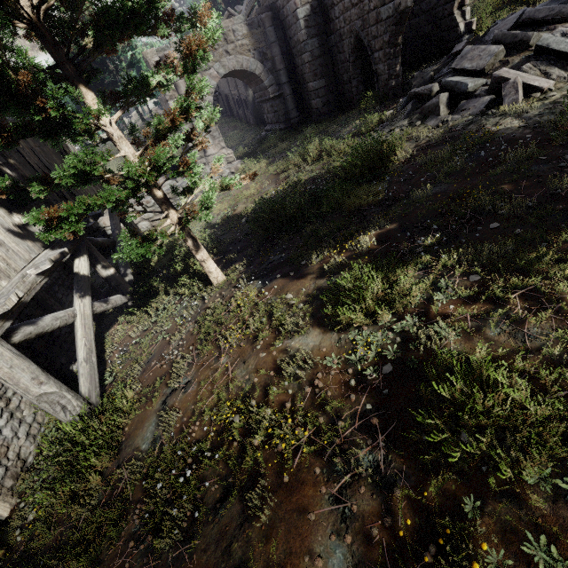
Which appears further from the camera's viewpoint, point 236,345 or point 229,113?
point 229,113

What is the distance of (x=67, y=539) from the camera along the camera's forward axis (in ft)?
13.6

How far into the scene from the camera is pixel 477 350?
286 centimetres

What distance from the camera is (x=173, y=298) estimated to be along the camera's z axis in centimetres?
872

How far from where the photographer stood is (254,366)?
4508 mm

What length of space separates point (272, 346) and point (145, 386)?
3112 millimetres

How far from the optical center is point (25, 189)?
498cm

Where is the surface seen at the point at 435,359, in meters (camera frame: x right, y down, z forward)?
(1.59, 0.80, 2.98)

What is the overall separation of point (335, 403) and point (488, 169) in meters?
5.11

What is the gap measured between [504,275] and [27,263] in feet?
26.8

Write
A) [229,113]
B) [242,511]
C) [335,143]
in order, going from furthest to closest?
[229,113] → [335,143] → [242,511]

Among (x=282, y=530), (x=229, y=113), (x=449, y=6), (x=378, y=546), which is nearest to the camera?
(x=378, y=546)

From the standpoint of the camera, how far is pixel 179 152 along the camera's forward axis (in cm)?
2570

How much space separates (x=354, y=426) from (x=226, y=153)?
672 inches

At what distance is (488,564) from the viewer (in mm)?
2021

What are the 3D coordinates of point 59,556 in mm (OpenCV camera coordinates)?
(-3081, 3737, 3889)

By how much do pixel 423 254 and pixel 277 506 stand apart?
3.86 meters

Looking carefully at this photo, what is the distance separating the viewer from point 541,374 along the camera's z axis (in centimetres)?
266

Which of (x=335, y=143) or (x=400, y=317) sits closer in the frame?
(x=400, y=317)

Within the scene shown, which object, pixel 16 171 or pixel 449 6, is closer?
pixel 16 171

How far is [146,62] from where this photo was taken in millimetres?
14469

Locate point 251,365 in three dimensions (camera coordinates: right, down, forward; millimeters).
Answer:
(-520, 1302, 4555)

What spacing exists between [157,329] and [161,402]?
9.27 ft
